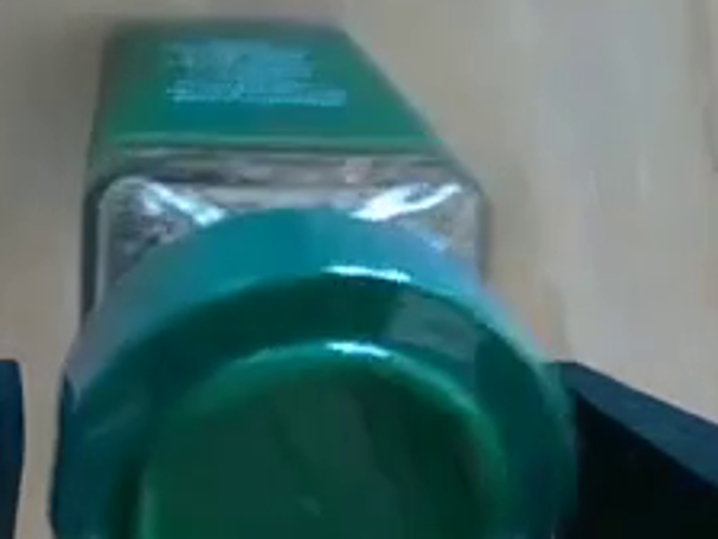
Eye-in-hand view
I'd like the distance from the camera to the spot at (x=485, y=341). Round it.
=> Looking through the camera, the spot at (x=485, y=341) is about 0.09 m away.
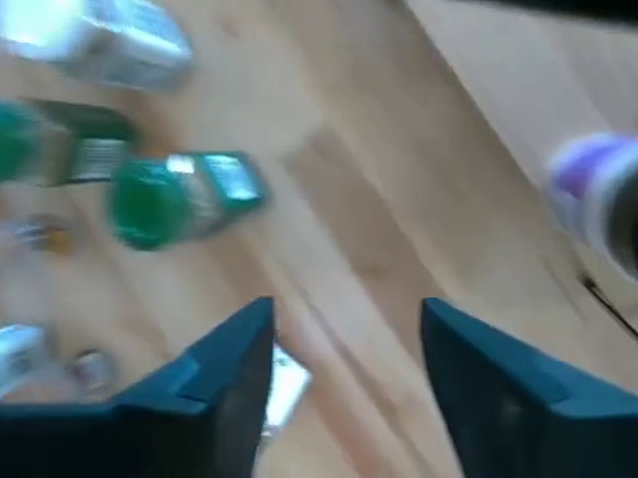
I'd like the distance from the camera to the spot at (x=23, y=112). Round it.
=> Looking through the camera, the spot at (x=23, y=112) is about 0.23 m away.
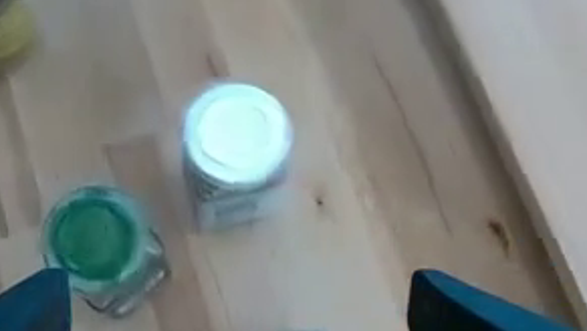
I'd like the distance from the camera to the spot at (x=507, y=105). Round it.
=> Looking through the camera, the spot at (x=507, y=105) is about 0.37 m away.
